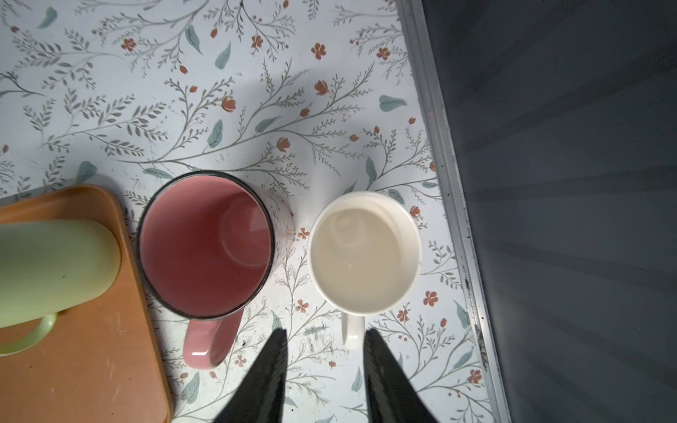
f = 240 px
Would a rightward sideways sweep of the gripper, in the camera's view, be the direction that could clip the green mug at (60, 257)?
No.
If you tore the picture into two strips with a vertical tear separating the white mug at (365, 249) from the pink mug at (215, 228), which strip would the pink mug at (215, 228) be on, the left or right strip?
Left.
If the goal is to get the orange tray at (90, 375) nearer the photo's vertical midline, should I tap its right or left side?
Left.
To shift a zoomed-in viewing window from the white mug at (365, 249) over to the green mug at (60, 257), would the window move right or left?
Left.
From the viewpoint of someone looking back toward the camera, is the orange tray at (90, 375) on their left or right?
Right.
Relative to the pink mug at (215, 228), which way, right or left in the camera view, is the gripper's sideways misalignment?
Right.
